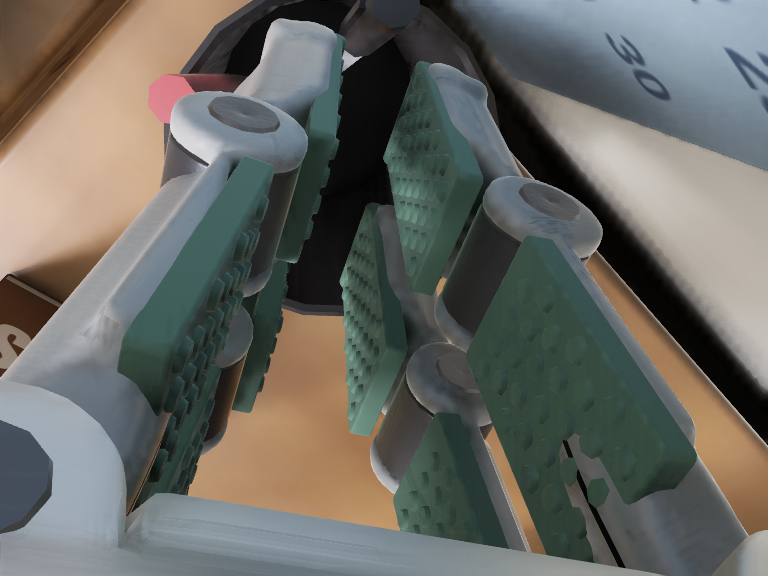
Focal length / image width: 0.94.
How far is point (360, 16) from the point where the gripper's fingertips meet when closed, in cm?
4.2

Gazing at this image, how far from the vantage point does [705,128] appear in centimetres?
7.5

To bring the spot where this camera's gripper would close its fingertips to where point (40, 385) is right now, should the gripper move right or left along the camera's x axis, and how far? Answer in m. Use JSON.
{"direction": "left", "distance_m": 0.017}

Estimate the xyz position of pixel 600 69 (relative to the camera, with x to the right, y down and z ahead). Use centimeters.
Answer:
(2.7, -2.7, 9.1)

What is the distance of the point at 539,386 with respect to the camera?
0.256 feet

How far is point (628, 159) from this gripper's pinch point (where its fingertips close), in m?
0.134

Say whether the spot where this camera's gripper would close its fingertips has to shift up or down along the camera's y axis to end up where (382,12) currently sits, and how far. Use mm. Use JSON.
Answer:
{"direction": "up", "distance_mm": 35}

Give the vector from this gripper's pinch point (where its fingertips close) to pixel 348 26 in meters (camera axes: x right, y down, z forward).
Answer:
(0.000, -0.043, 0.028)

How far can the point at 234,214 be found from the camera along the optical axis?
0.068 m

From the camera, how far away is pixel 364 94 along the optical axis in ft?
0.881

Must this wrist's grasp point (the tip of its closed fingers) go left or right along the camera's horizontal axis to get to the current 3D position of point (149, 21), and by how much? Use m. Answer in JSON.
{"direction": "left", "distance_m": 0.075}

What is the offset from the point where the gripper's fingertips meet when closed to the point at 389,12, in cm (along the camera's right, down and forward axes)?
(0.8, -3.5, 0.0)

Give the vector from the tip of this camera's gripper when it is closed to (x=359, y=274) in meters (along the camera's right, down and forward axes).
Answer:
(0.003, 0.011, 0.012)

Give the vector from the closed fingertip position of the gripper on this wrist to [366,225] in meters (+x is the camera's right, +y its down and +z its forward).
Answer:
(0.004, 0.001, 0.014)

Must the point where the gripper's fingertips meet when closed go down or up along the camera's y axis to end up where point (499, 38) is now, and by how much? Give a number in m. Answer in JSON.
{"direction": "up", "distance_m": 0.031}

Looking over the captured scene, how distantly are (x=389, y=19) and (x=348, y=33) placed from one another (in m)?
0.036

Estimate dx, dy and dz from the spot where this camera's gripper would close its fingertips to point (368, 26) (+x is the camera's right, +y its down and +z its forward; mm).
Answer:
(4, -36, 10)

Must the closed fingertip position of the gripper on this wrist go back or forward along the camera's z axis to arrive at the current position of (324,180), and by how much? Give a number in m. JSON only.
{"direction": "back", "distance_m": 0.033}
